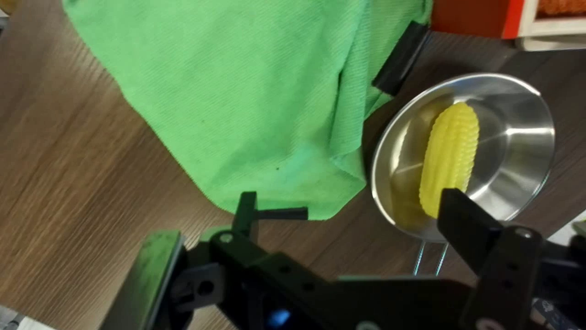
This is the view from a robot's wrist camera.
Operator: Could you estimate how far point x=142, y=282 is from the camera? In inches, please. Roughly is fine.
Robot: Roughly 4 inches from the viewpoint.
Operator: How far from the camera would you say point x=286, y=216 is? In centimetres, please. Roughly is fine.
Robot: The depth is 29 centimetres.
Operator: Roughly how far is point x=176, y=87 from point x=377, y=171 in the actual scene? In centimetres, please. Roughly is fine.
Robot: Close to 17 centimetres.
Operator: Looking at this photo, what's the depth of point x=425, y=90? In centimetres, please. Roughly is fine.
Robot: It's about 23 centimetres away.
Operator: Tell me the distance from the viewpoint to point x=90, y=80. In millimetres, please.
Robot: I'd say 244 millimetres.
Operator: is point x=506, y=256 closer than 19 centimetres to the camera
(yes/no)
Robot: Yes.
